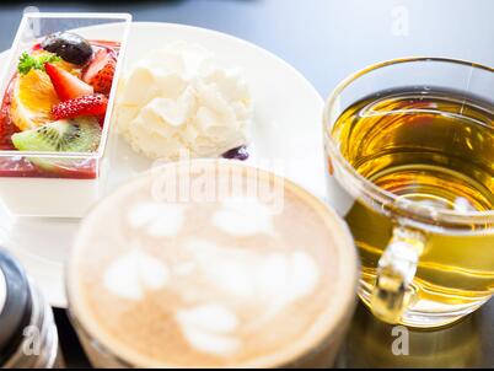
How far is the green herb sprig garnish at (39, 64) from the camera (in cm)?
50.9
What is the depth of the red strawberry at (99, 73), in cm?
51.5
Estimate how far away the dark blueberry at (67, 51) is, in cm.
52.3
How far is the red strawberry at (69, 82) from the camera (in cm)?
50.5
